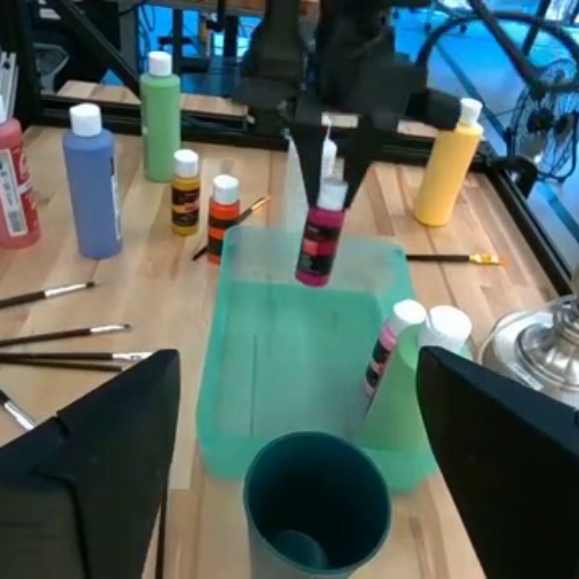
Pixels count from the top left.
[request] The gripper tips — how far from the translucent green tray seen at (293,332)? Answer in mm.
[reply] 421 mm.
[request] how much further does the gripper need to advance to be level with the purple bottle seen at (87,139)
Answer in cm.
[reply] 41 cm.
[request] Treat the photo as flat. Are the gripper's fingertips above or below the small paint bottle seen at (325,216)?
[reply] Below.
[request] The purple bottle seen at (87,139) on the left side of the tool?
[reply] Yep.
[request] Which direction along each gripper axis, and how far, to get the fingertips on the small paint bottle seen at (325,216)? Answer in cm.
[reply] Right by 4 cm, down by 4 cm, forward by 34 cm.
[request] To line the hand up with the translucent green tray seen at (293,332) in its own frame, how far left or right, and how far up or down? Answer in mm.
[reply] Right by 22 mm, down by 174 mm.
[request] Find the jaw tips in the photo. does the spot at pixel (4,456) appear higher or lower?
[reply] Lower.
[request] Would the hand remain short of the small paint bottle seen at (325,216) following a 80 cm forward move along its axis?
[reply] Nope.
